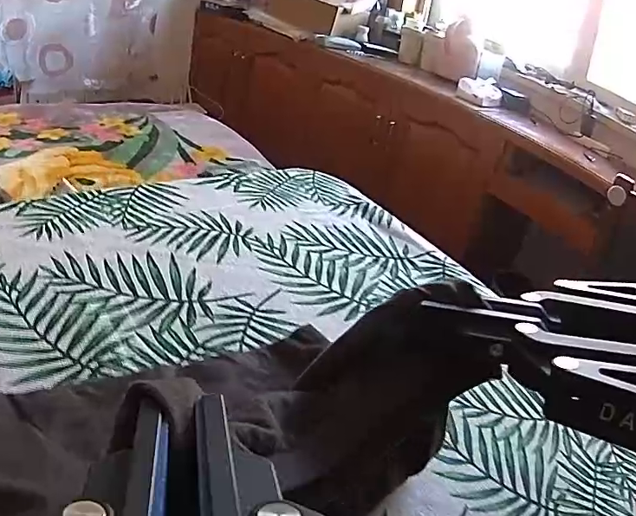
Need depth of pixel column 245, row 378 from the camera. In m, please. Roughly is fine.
0.28 metres
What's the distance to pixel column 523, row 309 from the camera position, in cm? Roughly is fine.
20 centimetres
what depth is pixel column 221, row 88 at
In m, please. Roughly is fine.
2.04 metres
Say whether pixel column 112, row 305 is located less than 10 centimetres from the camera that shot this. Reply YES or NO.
NO
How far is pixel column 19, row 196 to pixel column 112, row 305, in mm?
682 millimetres
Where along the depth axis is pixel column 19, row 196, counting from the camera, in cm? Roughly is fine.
85 centimetres
